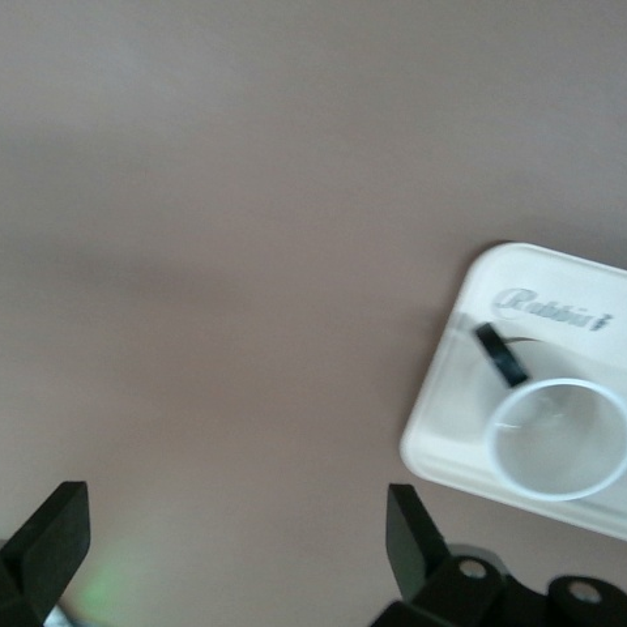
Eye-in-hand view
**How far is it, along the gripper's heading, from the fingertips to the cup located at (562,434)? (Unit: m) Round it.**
0.24 m

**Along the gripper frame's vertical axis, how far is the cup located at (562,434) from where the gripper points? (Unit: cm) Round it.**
down 5 cm

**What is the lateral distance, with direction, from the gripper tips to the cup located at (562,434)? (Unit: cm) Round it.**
right 25 cm

